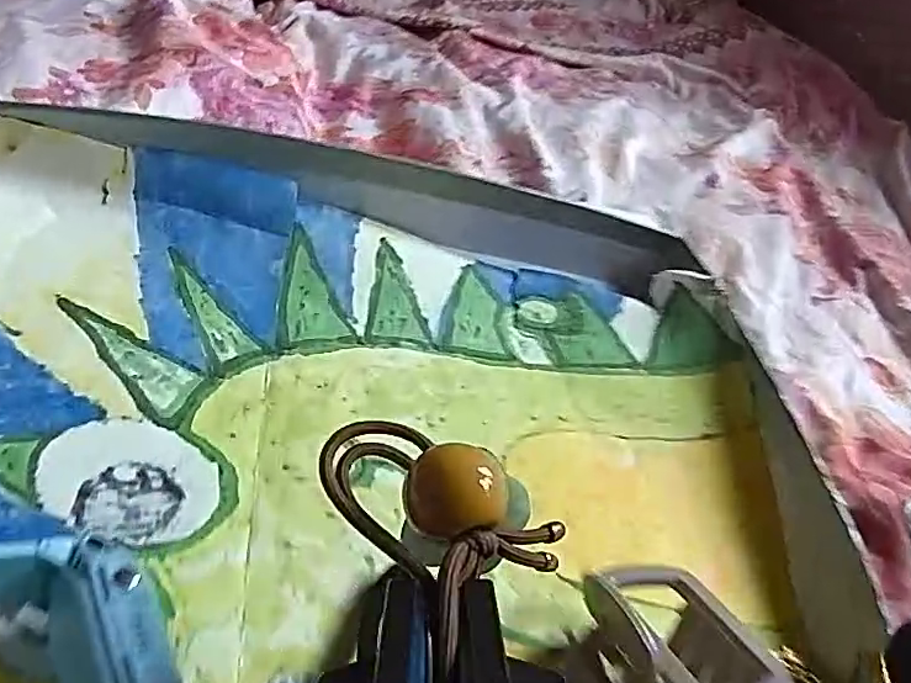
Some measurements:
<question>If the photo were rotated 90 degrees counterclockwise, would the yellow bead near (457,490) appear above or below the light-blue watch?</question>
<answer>above</answer>
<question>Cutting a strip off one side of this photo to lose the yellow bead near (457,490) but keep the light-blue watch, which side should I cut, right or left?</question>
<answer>right</answer>
